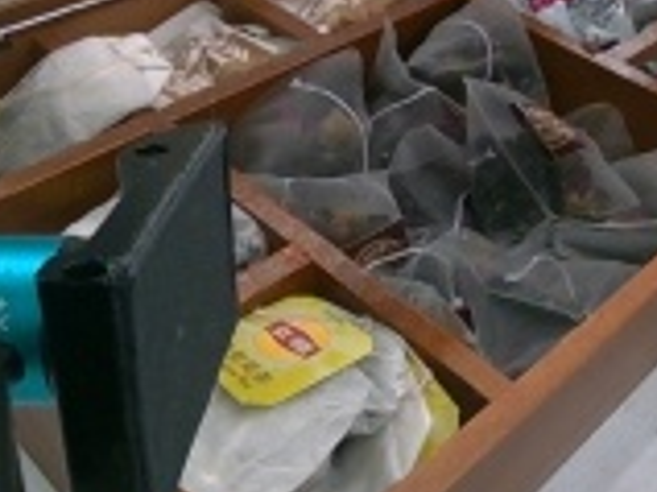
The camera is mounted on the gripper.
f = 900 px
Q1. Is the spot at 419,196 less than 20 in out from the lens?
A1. yes

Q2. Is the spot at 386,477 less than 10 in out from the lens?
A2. yes

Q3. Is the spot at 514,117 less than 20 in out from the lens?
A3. yes

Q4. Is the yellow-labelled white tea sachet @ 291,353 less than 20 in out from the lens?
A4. yes

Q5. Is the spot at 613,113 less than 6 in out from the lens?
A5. no

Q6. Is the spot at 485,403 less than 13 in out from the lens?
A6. yes

